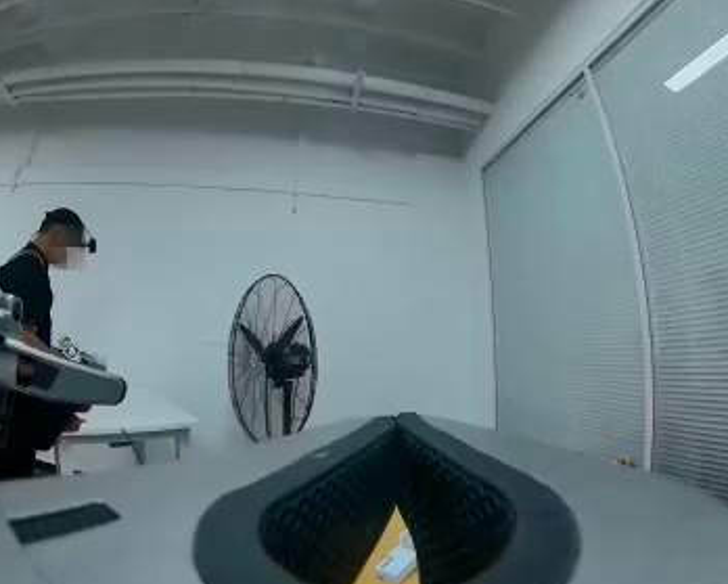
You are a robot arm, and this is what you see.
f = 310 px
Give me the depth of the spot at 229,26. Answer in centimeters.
215.6 cm
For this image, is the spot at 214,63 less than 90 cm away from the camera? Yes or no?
no
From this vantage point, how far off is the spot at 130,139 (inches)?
86.3 in
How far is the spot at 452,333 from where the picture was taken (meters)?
2.225 m
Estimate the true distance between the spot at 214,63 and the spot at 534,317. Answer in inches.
102.1 in
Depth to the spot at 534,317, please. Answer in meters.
1.629 m
